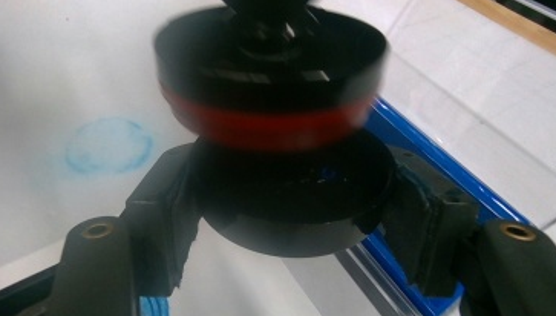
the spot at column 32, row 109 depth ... 20.1cm
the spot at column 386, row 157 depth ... 9.5cm
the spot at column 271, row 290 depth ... 15.2cm
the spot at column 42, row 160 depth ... 17.9cm
